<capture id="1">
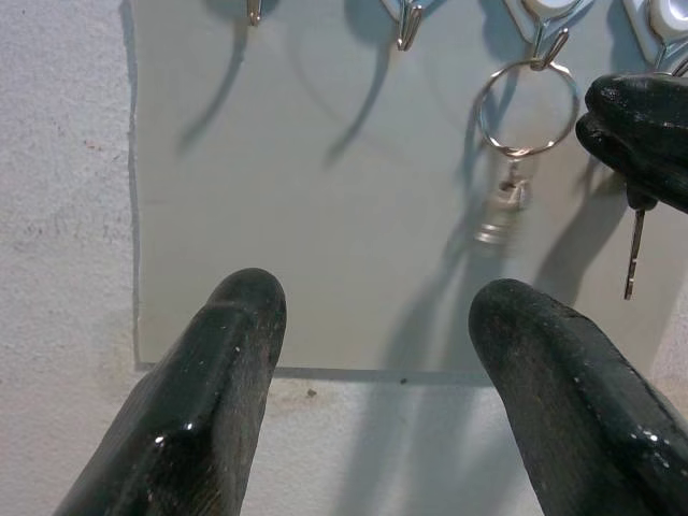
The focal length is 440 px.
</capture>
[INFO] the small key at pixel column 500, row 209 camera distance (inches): 9.0
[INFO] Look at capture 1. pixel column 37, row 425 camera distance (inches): 9.9
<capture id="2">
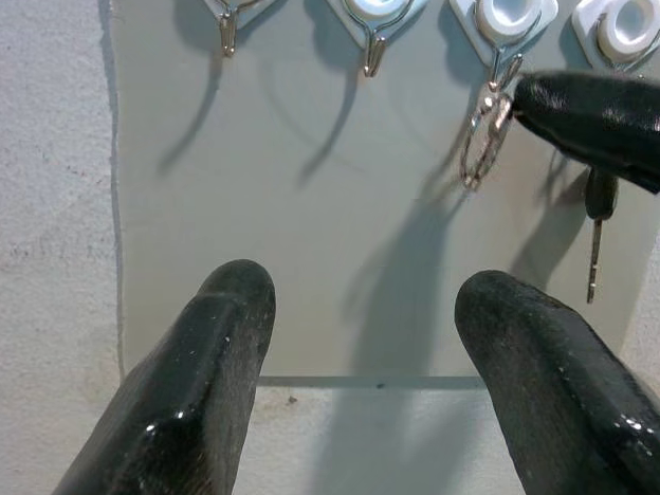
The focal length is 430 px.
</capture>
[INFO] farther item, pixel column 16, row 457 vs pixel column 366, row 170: pixel column 16, row 457
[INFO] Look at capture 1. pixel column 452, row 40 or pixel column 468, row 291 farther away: pixel column 468, row 291
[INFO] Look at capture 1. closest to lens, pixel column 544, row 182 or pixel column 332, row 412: pixel column 544, row 182
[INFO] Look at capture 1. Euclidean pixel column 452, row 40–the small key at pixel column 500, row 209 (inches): 3.4
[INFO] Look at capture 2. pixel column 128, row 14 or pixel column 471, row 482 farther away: pixel column 471, row 482
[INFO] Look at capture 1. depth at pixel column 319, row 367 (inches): 10.0
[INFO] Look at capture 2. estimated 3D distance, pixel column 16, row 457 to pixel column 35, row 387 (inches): 2.0
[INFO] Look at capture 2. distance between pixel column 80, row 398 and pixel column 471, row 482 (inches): 10.4
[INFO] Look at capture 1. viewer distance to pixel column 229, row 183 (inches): 8.3
